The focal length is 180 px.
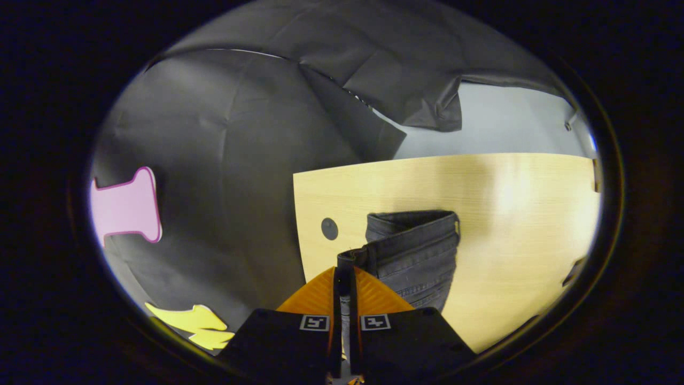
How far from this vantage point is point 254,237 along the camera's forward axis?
0.384m

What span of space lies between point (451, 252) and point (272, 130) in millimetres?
497

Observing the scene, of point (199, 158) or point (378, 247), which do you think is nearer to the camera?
point (378, 247)

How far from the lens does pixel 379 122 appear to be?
0.820 metres

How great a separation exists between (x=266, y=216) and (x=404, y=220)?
1.117 feet

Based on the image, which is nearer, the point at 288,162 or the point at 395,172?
the point at 395,172

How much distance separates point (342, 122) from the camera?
58.3cm

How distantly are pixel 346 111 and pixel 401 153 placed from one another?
0.552 metres

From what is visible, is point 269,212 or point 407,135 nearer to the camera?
point 269,212

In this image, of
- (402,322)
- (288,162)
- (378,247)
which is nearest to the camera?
(402,322)

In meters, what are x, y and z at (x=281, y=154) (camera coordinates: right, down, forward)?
(-0.170, -0.132, 0.441)

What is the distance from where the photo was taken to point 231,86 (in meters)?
0.280

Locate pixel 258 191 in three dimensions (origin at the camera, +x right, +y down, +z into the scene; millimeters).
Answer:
(-215, -15, 402)

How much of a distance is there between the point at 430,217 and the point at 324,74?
2.010 feet

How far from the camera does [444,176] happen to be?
20.8 centimetres

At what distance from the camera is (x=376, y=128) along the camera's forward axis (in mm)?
816

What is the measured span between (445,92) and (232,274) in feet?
4.078

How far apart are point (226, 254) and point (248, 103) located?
0.432m

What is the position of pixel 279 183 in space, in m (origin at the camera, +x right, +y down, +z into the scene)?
(-0.175, -0.043, 0.449)

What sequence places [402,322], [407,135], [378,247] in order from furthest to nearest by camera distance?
[407,135] → [378,247] → [402,322]

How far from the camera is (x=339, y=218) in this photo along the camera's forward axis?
1.220 ft

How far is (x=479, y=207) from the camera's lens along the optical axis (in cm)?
17.6

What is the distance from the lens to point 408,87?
609 mm
